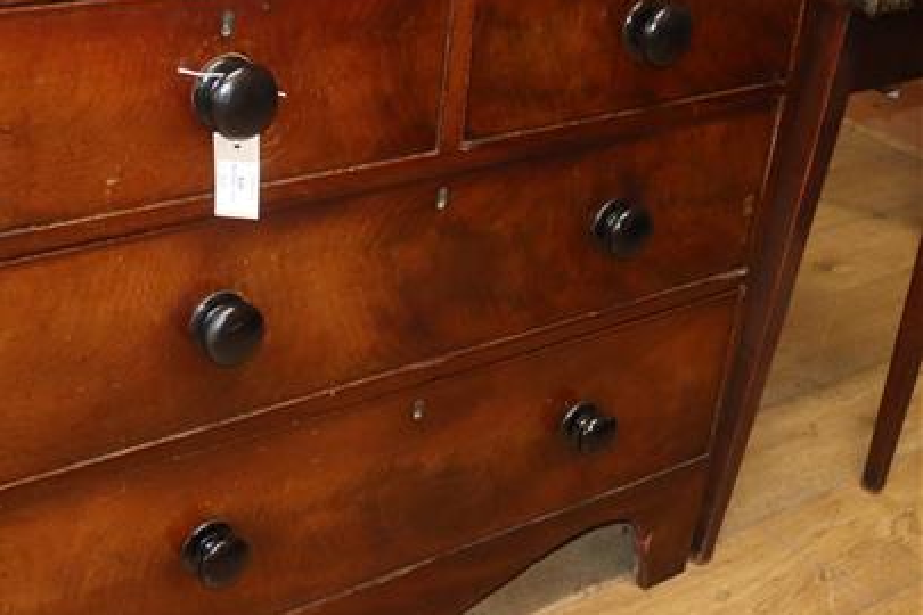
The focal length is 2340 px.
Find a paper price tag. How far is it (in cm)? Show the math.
Pixel: (238, 176)
Edge pixels: (235, 137), (238, 217)
Apparent size = √((238 - 235)² + (217 - 137)²) = 80 px
Actual size ≈ 7.2 cm
Distance = focal length · actual size / apparent size = 2340 · 7.2 / 80 = 210.6 cm
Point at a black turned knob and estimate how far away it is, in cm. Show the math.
Pixel: (235, 96)
Edge pixels: (197, 78), (274, 115)
Apparent size = √((274 - 197)² + (115 - 78)²) = 85 px
Actual size ≈ 7.5 cm
Distance = focal length · actual size / apparent size = 2340 · 7.5 / 85 = 206.5 cm
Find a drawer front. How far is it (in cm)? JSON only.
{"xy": [331, 290], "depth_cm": 226.9}
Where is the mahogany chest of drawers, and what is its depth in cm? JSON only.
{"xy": [311, 333], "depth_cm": 227.8}
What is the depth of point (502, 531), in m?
2.624
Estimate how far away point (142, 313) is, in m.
2.146
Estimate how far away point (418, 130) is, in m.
2.223
